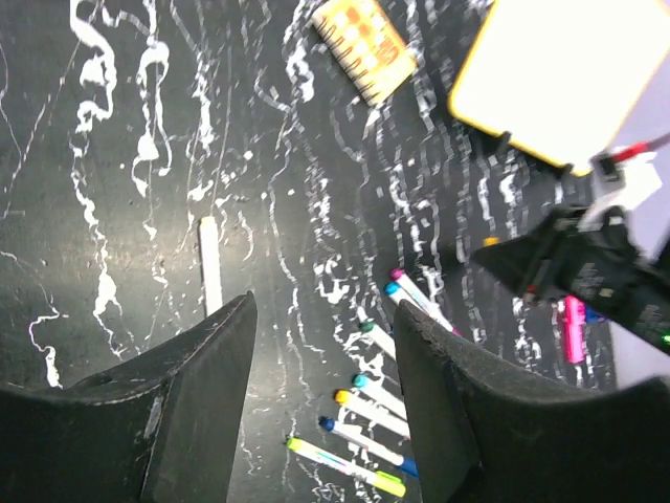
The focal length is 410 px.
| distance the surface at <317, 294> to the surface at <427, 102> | 263 millimeters |
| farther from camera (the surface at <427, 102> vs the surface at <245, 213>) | The surface at <427, 102> |
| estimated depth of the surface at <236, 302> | 135 millimeters |
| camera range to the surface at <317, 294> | 374 millimeters |
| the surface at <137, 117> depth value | 302 millimeters |
